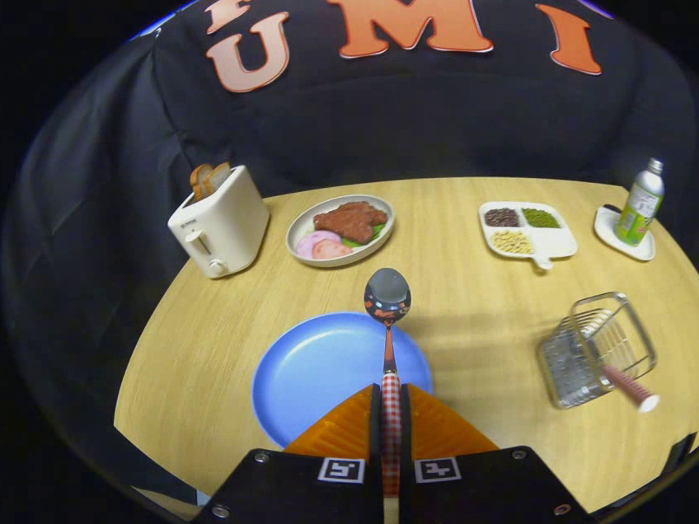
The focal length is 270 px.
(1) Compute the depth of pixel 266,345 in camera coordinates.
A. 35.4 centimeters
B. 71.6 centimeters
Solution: A
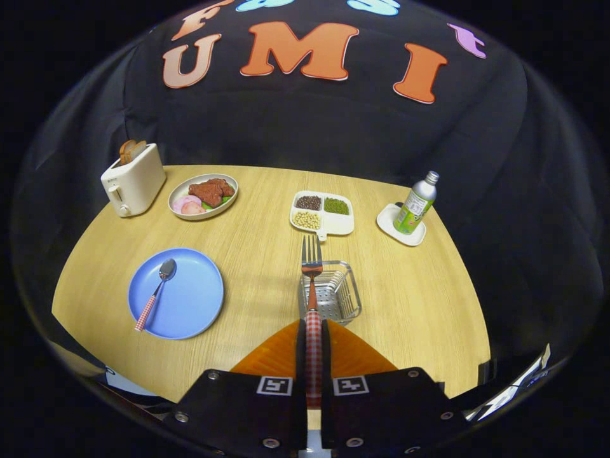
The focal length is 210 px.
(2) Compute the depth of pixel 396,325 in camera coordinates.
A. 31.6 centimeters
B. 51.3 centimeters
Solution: A
